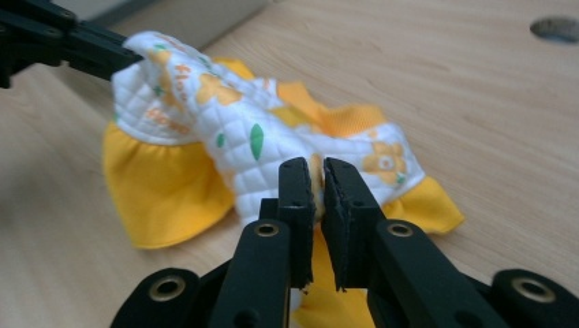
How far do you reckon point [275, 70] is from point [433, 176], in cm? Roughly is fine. That's roughly 19 cm.
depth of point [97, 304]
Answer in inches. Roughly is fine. Approximately 8 in.
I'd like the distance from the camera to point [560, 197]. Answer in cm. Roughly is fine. 19 cm, roughly.
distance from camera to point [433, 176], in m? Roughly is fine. Point [433, 176] sits about 0.21 m away.
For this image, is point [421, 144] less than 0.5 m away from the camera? Yes.
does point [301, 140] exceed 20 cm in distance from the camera No.
